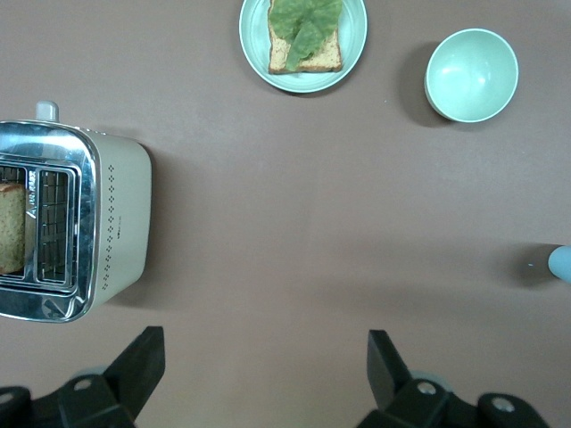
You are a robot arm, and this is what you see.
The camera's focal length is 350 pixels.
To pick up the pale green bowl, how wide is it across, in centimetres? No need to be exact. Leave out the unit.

13

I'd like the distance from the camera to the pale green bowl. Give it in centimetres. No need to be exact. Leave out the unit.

55

